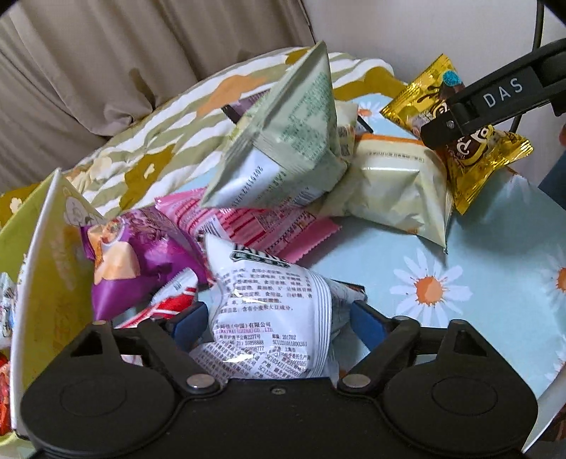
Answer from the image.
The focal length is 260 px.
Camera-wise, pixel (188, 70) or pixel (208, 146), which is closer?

Pixel (208, 146).

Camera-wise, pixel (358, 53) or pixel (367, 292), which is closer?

Pixel (367, 292).

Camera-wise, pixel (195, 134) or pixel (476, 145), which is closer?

Pixel (476, 145).

